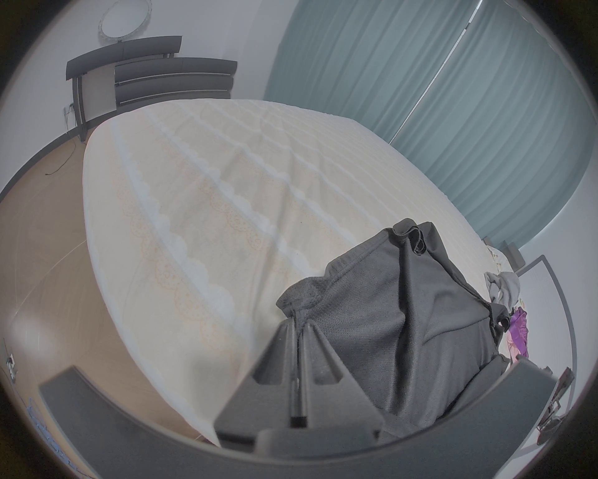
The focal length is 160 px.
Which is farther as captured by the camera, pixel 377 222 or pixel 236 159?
pixel 377 222

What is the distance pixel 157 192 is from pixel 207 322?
0.448 ft

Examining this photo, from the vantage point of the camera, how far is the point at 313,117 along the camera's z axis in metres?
0.536

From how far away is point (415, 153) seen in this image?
3.611ft

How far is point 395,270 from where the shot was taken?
184 mm

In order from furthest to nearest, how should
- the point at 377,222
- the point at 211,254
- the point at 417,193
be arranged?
the point at 417,193, the point at 377,222, the point at 211,254

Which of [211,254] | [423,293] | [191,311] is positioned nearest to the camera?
[191,311]

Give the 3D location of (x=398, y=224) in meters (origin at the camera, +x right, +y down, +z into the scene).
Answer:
(0.149, -0.023, 0.217)

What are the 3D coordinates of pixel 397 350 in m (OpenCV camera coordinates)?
(0.094, 0.106, 0.120)

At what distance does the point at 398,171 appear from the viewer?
52.1 cm

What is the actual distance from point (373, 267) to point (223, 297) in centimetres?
15.5

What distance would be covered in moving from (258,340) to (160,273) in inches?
3.48

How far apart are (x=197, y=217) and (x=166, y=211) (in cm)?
3.1

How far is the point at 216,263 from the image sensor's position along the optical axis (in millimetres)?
118

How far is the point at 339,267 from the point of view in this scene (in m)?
0.151

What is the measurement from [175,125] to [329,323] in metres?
0.368

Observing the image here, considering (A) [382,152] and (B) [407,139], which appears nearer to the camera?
(A) [382,152]

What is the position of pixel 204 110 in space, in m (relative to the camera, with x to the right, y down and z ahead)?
(-0.210, -0.286, 0.266)

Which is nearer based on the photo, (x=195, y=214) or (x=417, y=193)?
(x=195, y=214)

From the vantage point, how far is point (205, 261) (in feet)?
0.379

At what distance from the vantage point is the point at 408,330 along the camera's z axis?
0.427ft

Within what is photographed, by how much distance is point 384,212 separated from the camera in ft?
0.877

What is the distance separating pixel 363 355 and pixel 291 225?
0.140 metres
